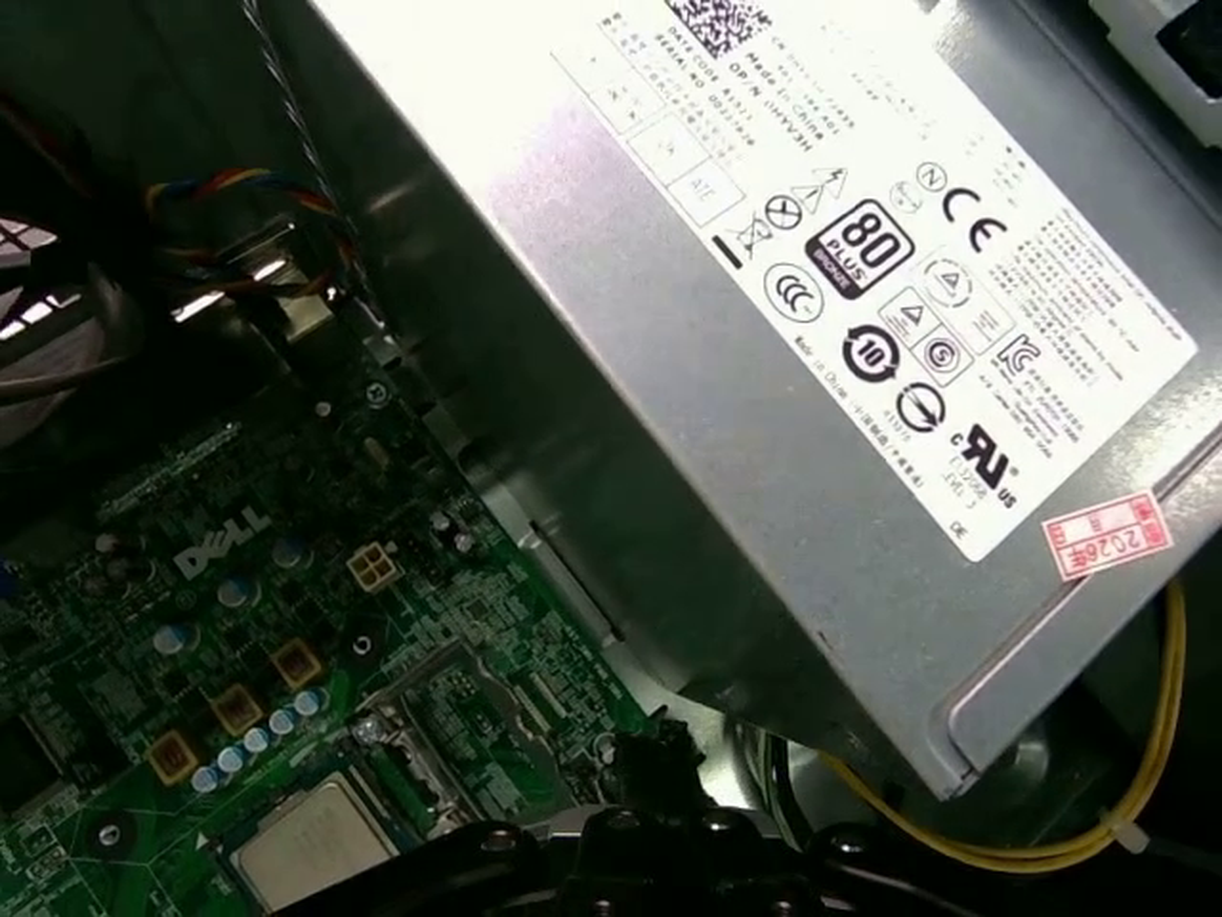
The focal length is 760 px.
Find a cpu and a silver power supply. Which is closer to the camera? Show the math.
Cpu: pixel (316, 841), depth ≈ 18.9 cm
Silver power supply: pixel (802, 325), depth ≈ 8.5 cm
Compare the depths: 8.5 < 18.9
Closer to the camera: silver power supply
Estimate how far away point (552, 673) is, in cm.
21.1
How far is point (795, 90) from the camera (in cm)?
9.2
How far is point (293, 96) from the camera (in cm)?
12.4
